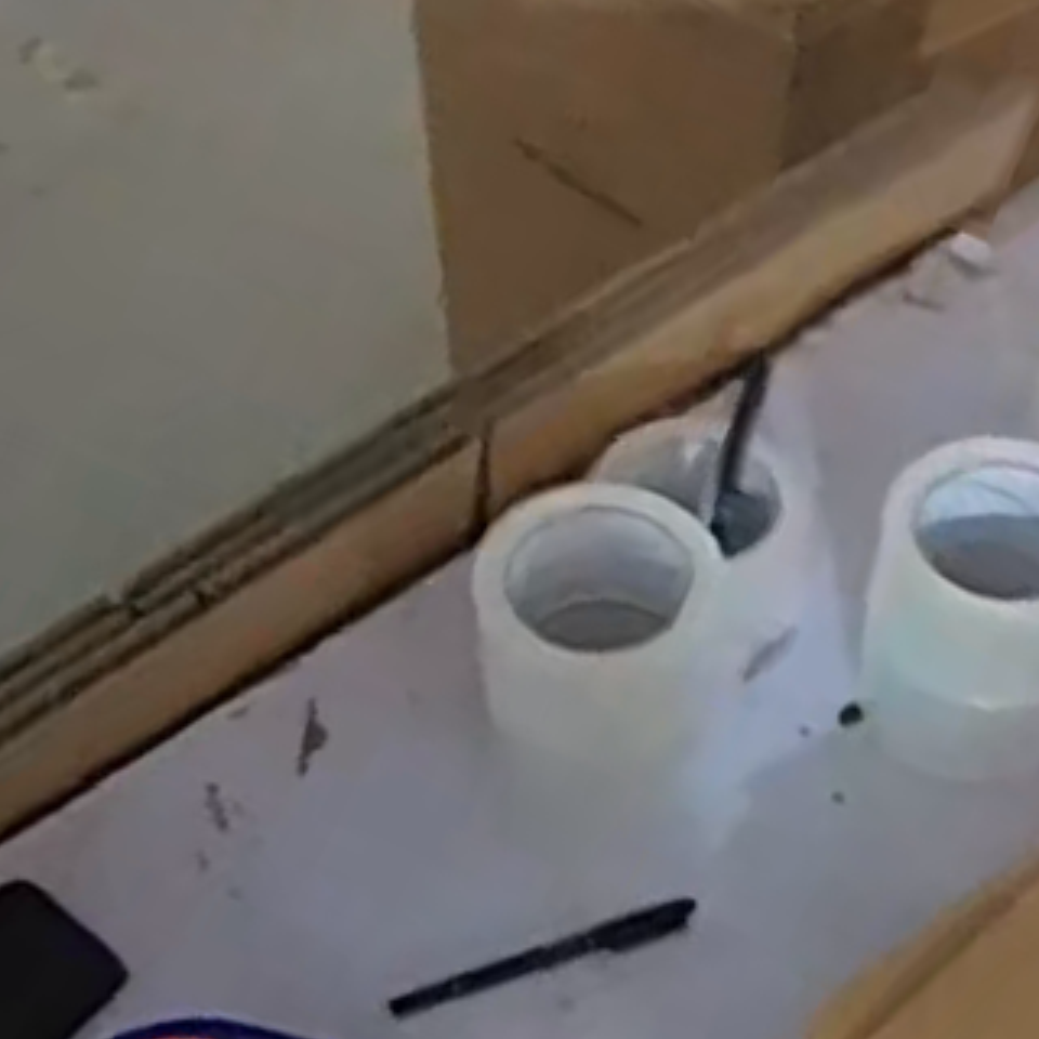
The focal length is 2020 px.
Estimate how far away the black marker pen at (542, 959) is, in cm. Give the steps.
Edge pixels: (388, 1012), (698, 907)
Real span parallel to the image plane ≈ 14.4 cm
Span in the image = √((698 - 388)² + (1012 - 907)²) = 327 px
Distance from the camera = focal length · real span / span in the image = 2020 · 14.4 / 327 = 89.0 cm
